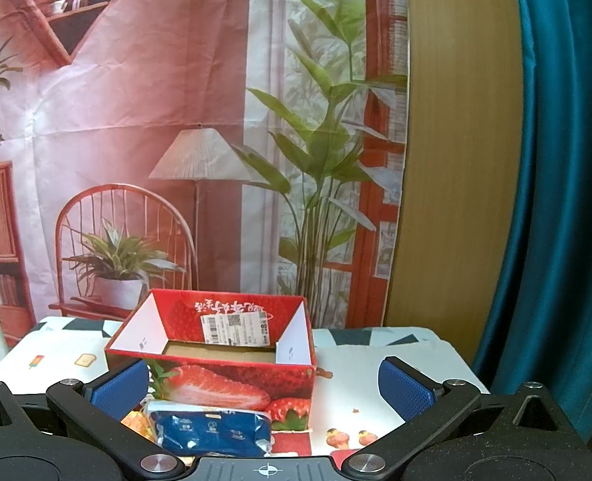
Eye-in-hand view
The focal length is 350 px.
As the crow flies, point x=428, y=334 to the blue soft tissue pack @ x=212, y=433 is 631mm.
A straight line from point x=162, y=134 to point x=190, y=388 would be 586mm long.
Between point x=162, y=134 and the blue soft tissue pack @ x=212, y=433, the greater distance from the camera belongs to point x=162, y=134.
